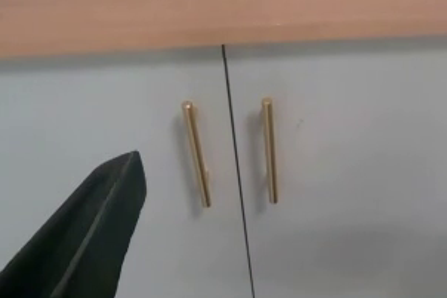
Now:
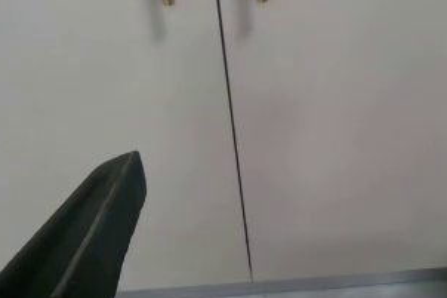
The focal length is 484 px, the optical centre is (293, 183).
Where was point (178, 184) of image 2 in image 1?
[205, 297]
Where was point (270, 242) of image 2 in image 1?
out of view
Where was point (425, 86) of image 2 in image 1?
[396, 236]
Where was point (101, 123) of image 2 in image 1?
[149, 264]
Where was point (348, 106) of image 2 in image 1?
[337, 248]
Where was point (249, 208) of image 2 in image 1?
out of view
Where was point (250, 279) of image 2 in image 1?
out of view
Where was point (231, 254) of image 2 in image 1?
out of view
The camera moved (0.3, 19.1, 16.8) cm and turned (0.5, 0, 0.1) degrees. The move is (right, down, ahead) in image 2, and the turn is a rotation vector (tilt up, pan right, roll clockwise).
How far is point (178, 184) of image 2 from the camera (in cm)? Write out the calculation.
Match in image 1: (205, 297)
Lens distortion: small
With the camera's turn undone = (205, 297) rotated by (-0.5, 0, -0.1) degrees = (205, 302)
Parallax in y = 302 - 184 = 118 px
Pixels from centre = 302 - 183 = 119 px
Depth = (focal length * move down - pixels from centre * move ahead) / parallax = (484 * 19.1 - 119 * 16.8) / 118 = (9244.4 - 1999.2) / 118 = 7245.2 / 118 = 61.4 cm
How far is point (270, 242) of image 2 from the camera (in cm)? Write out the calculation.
Match in image 1: out of view, so can't triangulate
Depth ≈ 71.5 cm
